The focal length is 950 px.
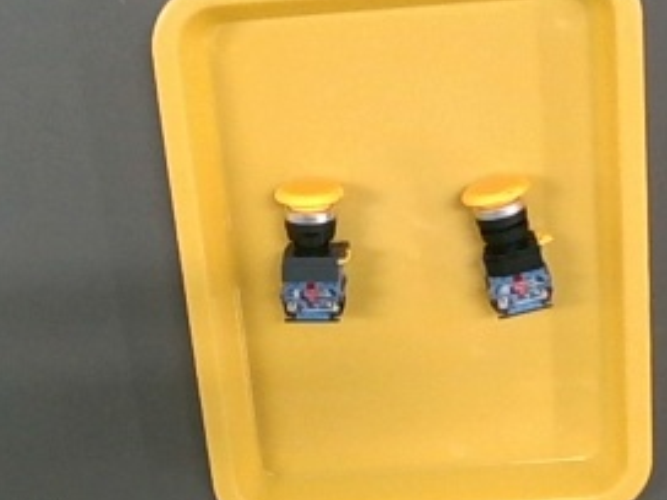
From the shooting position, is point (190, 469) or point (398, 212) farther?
point (190, 469)

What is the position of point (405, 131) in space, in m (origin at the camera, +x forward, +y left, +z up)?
(0.548, -0.042, 0.069)

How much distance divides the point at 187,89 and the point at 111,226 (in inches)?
4.23

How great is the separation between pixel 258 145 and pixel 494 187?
13.9cm

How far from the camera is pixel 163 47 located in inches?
20.29

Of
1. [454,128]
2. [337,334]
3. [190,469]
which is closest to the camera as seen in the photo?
[454,128]

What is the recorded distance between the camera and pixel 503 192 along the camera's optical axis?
1.713 ft

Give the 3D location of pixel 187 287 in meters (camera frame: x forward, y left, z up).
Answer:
(0.558, 0.084, -0.021)

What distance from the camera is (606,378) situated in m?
0.575

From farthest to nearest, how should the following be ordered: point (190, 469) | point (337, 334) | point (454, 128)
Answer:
1. point (190, 469)
2. point (337, 334)
3. point (454, 128)

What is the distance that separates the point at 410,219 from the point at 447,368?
0.098m

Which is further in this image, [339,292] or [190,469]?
[190,469]

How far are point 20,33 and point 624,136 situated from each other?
350mm

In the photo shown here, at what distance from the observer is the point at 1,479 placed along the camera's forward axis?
0.639m

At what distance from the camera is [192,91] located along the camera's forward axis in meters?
0.531

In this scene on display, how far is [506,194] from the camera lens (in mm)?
520

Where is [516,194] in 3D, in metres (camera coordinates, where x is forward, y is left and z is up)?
(0.519, -0.101, 0.031)

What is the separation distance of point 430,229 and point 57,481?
29.7cm

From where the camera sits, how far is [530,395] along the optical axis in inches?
23.09

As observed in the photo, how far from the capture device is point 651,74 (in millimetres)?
527

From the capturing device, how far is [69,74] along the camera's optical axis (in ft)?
1.839

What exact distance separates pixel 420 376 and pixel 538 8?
0.761 feet
